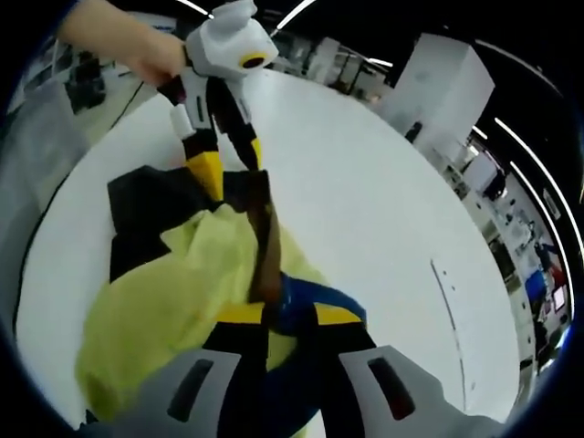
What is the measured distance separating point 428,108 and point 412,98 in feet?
1.170

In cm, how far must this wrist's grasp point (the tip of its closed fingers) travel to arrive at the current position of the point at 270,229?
6.9

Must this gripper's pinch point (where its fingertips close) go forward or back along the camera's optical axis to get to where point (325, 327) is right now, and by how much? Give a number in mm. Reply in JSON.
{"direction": "back", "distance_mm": 50}

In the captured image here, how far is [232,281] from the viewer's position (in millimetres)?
131

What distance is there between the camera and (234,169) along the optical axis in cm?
23.9

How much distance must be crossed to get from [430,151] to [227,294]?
290.9 cm

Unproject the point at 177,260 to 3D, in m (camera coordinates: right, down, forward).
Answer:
(-0.056, 0.021, 0.085)

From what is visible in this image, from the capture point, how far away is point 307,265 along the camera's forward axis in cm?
16.9

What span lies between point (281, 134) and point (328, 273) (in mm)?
283

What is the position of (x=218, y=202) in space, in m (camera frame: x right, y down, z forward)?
(-0.067, -0.016, 0.176)

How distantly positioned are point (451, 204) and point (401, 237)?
0.468 meters

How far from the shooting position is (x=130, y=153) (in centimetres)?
19.8

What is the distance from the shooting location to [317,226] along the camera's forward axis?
217 millimetres

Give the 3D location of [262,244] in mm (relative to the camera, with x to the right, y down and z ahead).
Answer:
(-23, 21, 166)

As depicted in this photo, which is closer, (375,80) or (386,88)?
(386,88)

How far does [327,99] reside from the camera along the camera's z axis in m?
0.841

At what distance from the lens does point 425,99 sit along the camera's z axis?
1.762 metres

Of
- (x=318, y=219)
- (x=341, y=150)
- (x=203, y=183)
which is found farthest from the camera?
(x=341, y=150)

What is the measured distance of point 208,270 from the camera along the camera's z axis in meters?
0.101

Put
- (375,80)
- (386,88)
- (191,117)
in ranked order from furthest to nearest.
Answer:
(375,80)
(386,88)
(191,117)

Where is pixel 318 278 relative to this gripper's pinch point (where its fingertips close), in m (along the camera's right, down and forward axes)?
(0.015, -0.003, 0.036)

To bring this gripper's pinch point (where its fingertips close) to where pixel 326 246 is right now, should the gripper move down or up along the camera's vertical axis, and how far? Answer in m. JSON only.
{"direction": "up", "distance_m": 0.026}

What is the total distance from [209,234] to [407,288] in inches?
8.94

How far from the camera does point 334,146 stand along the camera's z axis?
40.0 cm

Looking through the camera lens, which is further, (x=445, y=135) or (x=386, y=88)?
(x=386, y=88)

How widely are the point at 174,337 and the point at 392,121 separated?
3188 millimetres

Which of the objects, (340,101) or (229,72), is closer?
(229,72)
